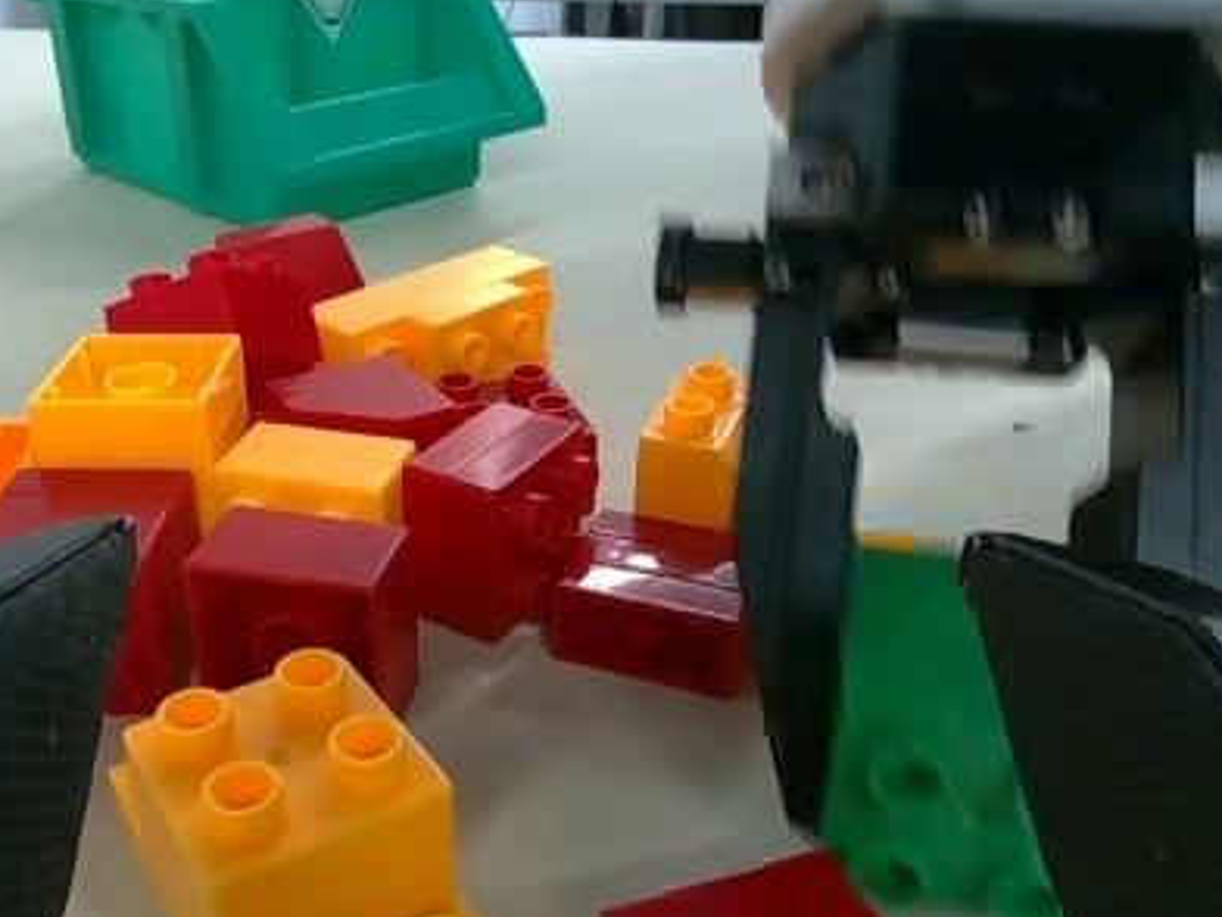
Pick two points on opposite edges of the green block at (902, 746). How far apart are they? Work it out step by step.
Physical size ~ 4.0 cm
Edge pixels: (854, 578), (949, 905)
Apparent size = sqrt((949 - 854)**2 + (905 - 578)**2) = 341 px
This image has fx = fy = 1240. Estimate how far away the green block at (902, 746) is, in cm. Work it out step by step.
Distance from the camera = focal length * physical size / apparent size = 1240 * 4.0 / 341 = 14.5 cm
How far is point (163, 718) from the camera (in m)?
0.142
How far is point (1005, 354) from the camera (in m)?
0.167
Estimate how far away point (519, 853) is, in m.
0.169
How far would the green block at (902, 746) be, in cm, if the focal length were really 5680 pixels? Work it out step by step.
Distance from the camera = focal length * physical size / apparent size = 5680 * 4.0 / 341 = 66.6 cm
